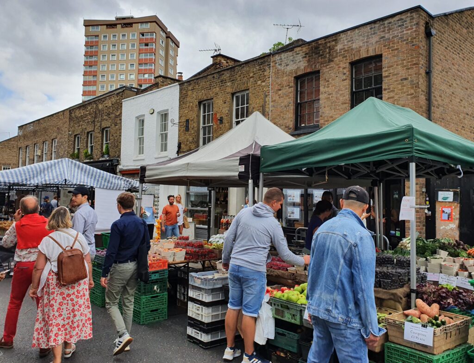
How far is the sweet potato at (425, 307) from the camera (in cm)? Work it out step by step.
Endpoints: (415, 301), (434, 316)
Physical size ≈ 23.9 cm
Size in the image = √((434 - 415)² + (316 - 301)²) = 24 px
Focal length ≈ 390 px
Depth = focal length · physical size / size in the image = 390 · 23.9 / 24 = 388.4 cm
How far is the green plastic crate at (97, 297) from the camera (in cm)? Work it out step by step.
Endpoints: (99, 283), (99, 307)
Physical size ≈ 42.5 cm
Size in the image = 307 - 283 = 24 px
Depth = focal length · physical size / size in the image = 390 · 42.5 / 24 = 690.6 cm
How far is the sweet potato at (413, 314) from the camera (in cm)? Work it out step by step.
Endpoints: (403, 311), (420, 314)
Physical size ≈ 17.6 cm
Size in the image = √((420 - 403)² + (314 - 311)²) = 17 px
Depth = focal length · physical size / size in the image = 390 · 17.6 / 17 = 403.8 cm
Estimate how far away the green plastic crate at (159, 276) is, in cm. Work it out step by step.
Endpoints: (149, 276), (168, 274)
Physical size ≈ 30.0 cm
Size in the image = √((168 - 149)² + (276 - 274)²) = 19 px
Depth = focal length · physical size / size in the image = 390 · 30.0 / 19 = 615.8 cm
